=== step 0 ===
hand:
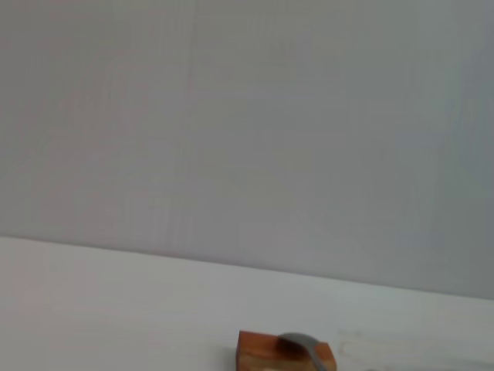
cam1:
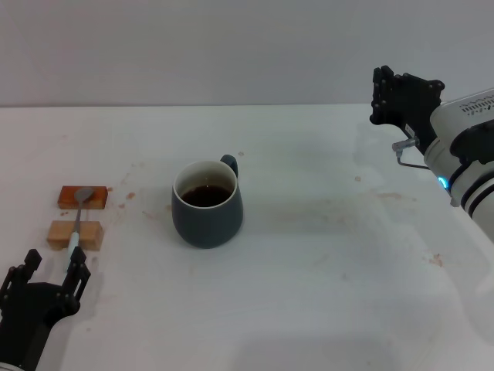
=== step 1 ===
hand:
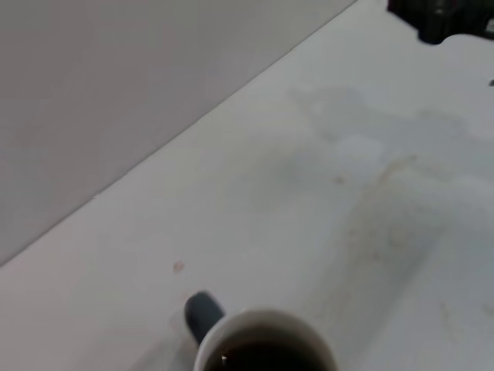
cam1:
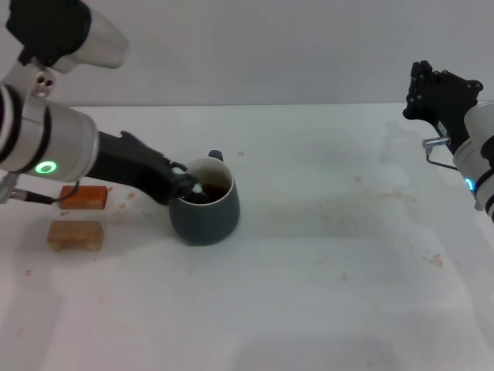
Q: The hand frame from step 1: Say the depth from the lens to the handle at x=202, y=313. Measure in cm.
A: 34.6 centimetres
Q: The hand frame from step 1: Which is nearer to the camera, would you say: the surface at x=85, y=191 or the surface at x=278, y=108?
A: The surface at x=85, y=191
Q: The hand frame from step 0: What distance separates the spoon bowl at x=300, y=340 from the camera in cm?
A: 32.2 centimetres
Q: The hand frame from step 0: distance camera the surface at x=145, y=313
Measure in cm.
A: 37.7 centimetres
